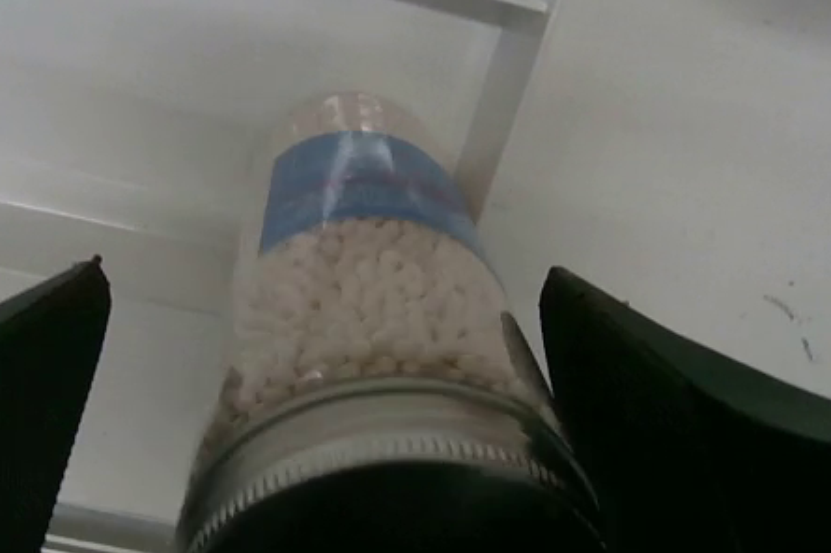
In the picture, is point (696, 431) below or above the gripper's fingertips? Below.
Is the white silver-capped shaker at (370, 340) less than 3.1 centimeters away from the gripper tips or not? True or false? False.
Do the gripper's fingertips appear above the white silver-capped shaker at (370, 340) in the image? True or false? True.
